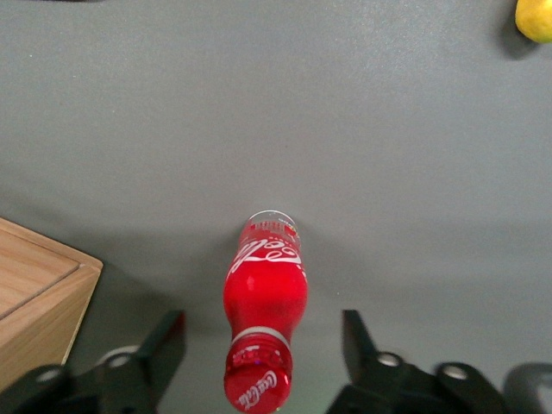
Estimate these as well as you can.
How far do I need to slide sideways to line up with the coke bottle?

The lateral shift required before the jaws line up with the coke bottle is 0.002 m to the right.

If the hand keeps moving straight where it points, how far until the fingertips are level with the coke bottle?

Projected onto the approach axis, the distance from the fingertips to the coke bottle comes to 0.020 m.

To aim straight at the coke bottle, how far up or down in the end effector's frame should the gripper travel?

According to the wrist camera, the coke bottle sits relative to the claw's center line at 0.003 m up.

